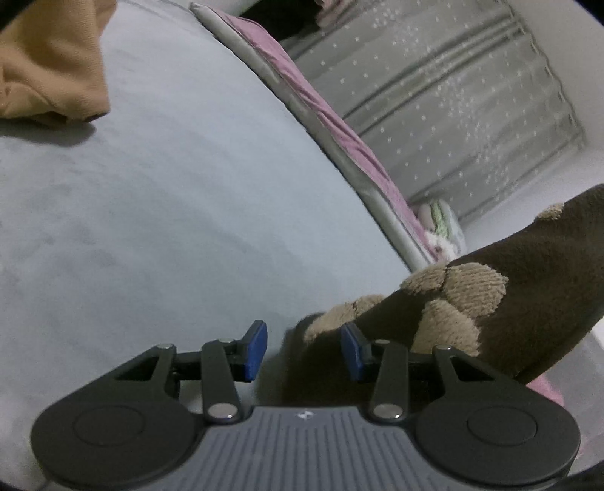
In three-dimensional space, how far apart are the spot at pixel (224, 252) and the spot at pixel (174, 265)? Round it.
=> My estimate is 6 cm.
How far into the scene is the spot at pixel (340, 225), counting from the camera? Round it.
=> Somewhere near 60 cm.
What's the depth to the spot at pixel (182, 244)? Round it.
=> That's 22 cm.
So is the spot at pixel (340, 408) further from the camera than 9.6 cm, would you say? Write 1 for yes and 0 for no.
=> 0
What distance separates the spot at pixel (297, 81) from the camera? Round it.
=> The depth is 83 cm.
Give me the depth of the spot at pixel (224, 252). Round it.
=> Around 26 cm.
